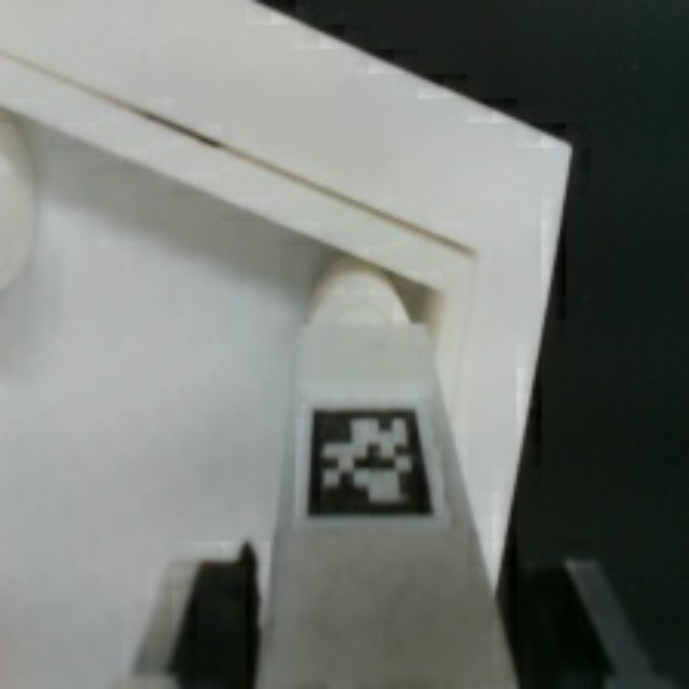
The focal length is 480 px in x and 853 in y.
What's the distance between the surface at (201, 186) and the round boss at (364, 299)?
4.5 cm
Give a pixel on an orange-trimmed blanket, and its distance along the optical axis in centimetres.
Can't see any orange-trimmed blanket
What is the distance between the leg at (373, 462) and the surface at (173, 352), measured point to point?
9.8 cm
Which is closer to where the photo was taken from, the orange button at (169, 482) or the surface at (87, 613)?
Not in the image
